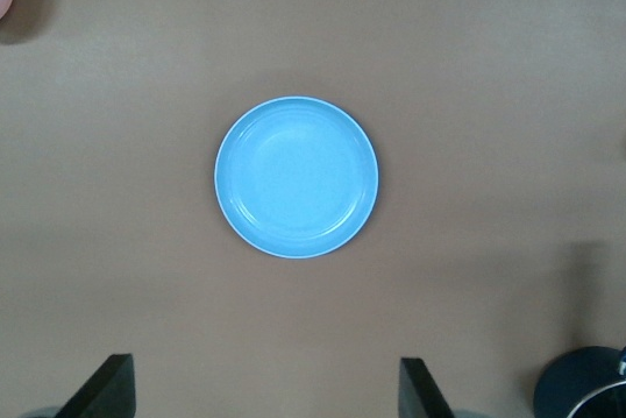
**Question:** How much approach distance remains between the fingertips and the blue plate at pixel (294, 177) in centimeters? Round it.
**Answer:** 41 cm.

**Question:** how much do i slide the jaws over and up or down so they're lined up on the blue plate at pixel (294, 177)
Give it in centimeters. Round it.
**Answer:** Right 1 cm, up 5 cm.

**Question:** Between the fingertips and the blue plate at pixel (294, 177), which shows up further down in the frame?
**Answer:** The fingertips.

